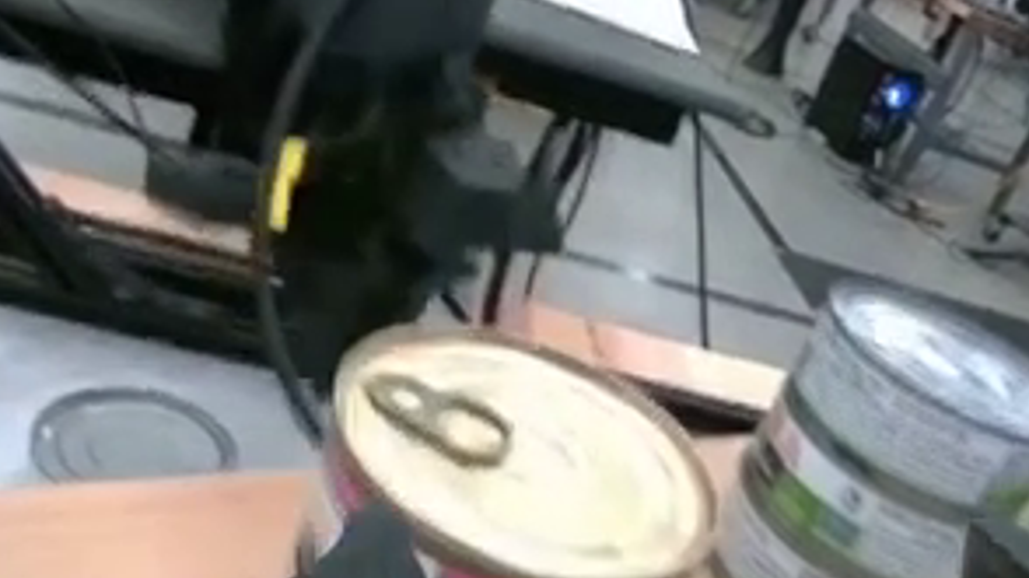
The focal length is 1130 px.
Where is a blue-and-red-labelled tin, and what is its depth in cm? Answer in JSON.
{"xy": [537, 471], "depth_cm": 23.2}
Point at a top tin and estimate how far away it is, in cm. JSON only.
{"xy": [925, 345], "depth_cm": 35.1}
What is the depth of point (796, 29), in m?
5.02
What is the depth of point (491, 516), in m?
0.21
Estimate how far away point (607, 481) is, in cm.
23.7
